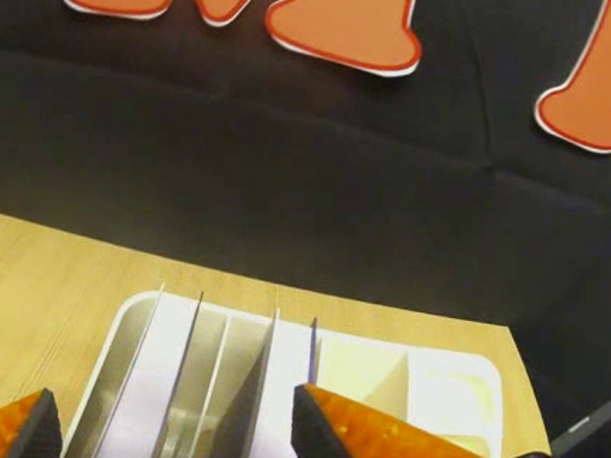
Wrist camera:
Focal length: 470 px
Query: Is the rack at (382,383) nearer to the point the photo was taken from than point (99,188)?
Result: Yes
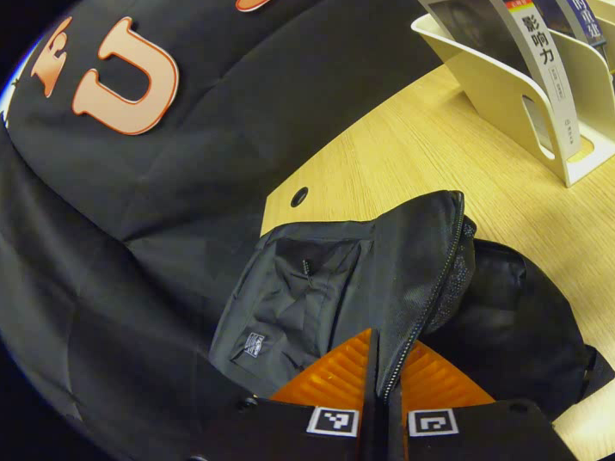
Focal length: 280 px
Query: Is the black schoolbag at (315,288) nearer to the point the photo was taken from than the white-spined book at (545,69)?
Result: No
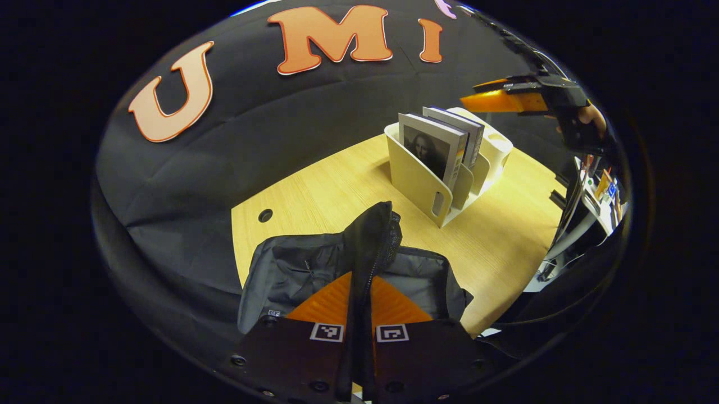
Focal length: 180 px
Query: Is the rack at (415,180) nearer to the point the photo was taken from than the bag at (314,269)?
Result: No
